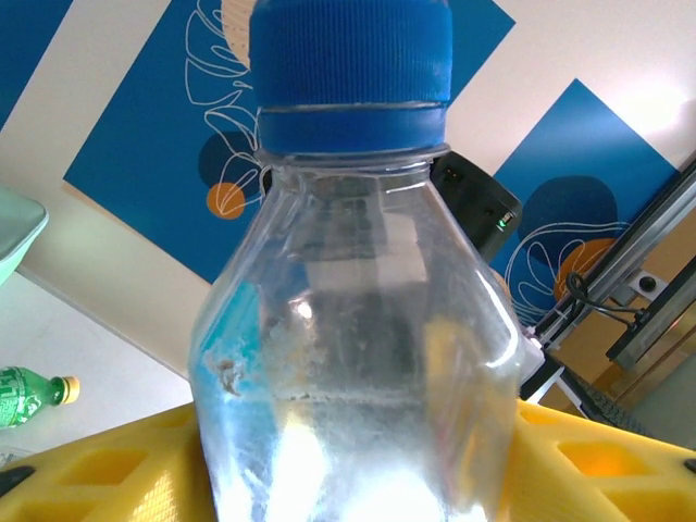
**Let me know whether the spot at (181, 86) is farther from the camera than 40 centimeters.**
yes

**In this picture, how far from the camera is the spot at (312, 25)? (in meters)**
0.062 meters

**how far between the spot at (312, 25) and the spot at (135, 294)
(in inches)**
29.8 inches

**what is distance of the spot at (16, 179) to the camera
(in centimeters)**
67.6 centimeters

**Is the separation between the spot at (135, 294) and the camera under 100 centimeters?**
yes

